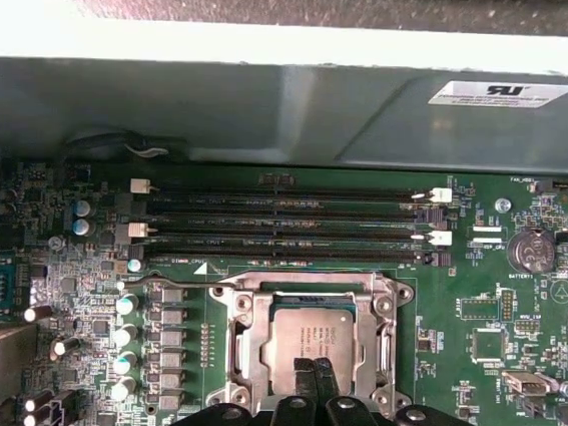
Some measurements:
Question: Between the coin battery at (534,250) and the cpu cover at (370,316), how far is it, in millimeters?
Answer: About 92 millimeters.

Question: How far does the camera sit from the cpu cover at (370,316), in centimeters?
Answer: About 19.4 centimeters.

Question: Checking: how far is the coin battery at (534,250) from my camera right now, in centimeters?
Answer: About 20.1 centimeters.

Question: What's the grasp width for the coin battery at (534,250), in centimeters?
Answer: About 2.3 centimeters.

